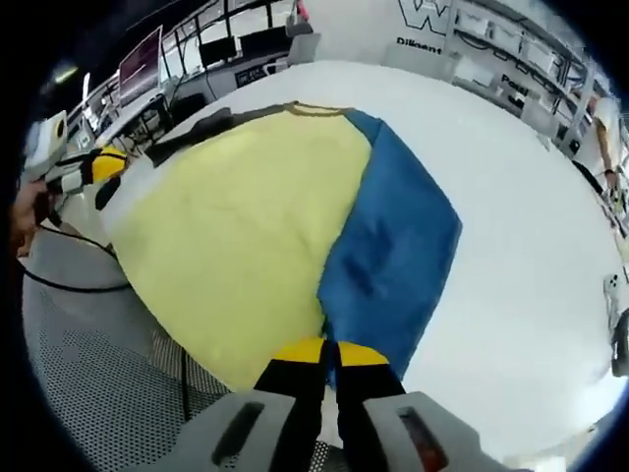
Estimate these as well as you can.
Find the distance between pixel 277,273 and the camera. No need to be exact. Approx. 7 in
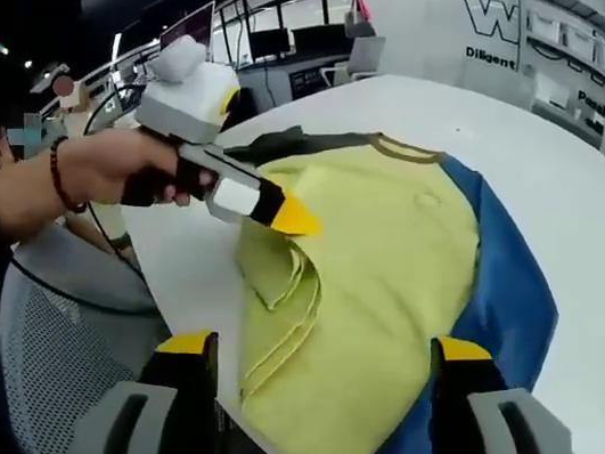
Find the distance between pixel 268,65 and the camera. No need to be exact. Approx. 79 in
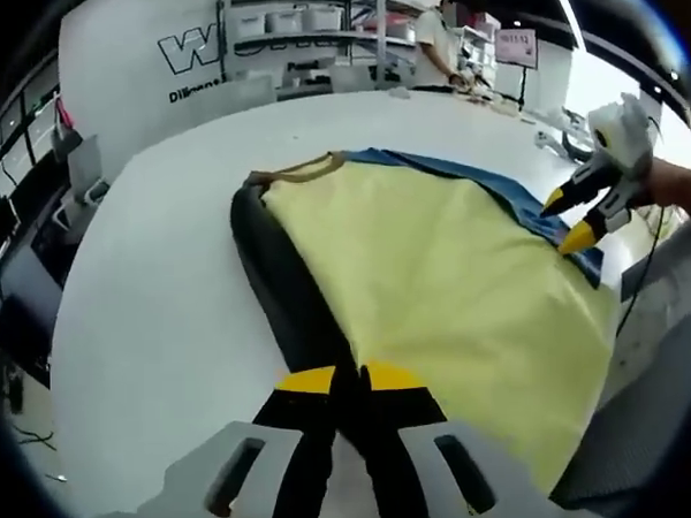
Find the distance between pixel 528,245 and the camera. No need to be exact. Approx. 8 in
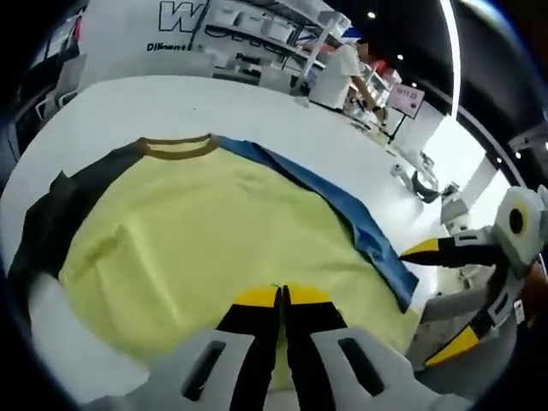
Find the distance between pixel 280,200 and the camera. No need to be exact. Approx. 9 in
